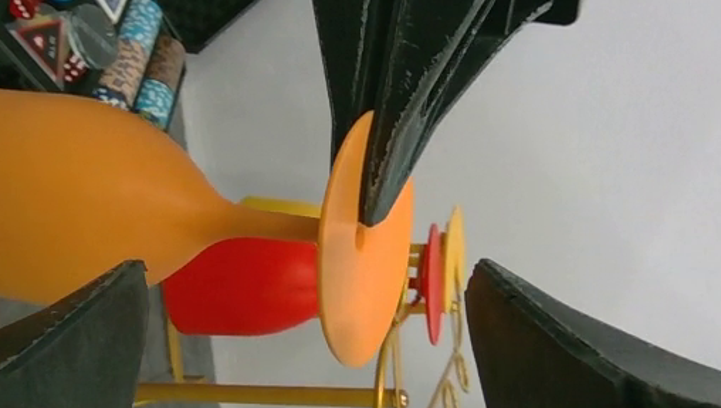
Prompt: What's the depth of pixel (70,87) in this frame, in centimeters? Format: JSON
Response: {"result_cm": 50.2}

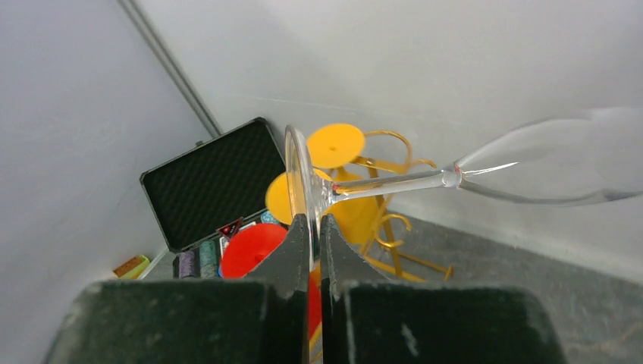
Prompt: What's the depth of pixel (26,251) in this frame, in centimeters? Format: JSON
Response: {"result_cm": 67.5}

